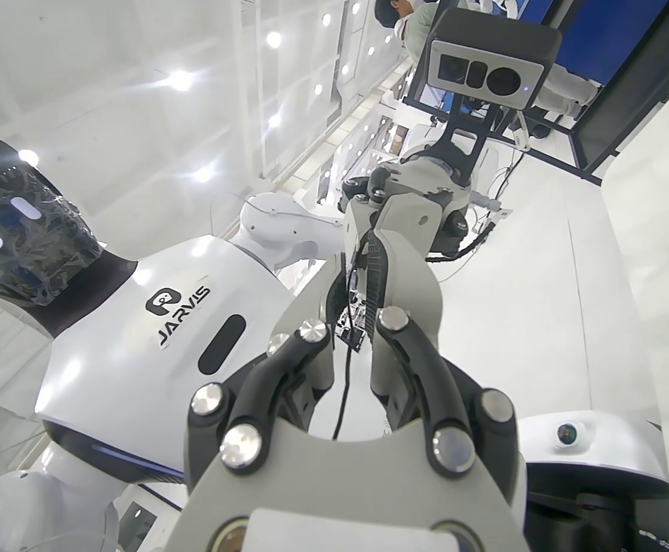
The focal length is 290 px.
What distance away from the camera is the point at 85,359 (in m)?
0.297

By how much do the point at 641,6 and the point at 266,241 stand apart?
5.450 ft

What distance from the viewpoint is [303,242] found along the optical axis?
52.4 centimetres

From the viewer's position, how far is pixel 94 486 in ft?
0.978

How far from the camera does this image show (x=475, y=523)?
0.050 meters

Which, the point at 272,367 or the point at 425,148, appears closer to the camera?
the point at 272,367

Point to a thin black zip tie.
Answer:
(343, 393)

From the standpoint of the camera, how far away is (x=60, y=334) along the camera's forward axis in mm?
351

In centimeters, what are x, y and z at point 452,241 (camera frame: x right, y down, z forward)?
(7.5, -2.2, 17.3)

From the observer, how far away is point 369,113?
19.355ft

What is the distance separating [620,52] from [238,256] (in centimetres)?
167.2

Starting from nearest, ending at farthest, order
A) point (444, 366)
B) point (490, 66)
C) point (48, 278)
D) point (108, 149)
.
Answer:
point (444, 366) < point (490, 66) < point (48, 278) < point (108, 149)

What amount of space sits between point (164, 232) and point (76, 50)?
2143mm

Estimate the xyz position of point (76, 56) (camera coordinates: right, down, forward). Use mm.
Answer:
(-2114, -1766, 2008)

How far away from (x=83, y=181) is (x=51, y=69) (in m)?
0.998

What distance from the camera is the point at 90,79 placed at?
85.73 inches

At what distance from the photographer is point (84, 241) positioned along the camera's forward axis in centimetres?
38.4

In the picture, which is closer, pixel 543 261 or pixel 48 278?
pixel 48 278
